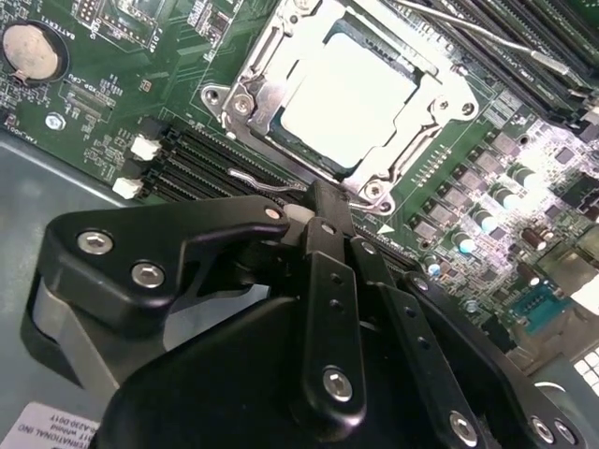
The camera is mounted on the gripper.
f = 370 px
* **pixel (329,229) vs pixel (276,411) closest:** Pixel (276,411).
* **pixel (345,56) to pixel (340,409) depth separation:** 3.4 in.
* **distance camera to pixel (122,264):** 2.8 in.
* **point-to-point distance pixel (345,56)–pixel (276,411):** 5.1 in.
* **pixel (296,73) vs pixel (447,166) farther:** Pixel (447,166).
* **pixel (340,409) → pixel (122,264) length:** 1.9 in.
